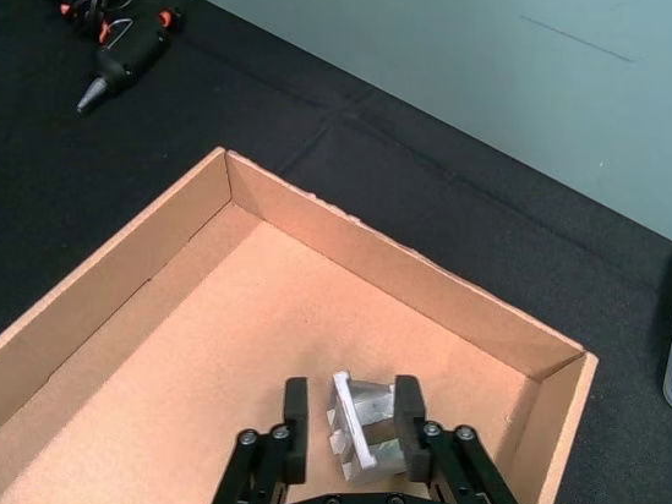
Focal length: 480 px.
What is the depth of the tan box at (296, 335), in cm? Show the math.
Real size ≈ 22.8 cm
Opposite edges: (1, 335), (560, 335)
Apparent size = 560 - 1 = 559 px
Depth = focal length × real size / apparent size = 480 × 22.8 / 559 = 19.6 cm
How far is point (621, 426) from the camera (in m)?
0.224
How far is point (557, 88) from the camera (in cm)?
54.9
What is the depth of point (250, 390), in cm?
21.8
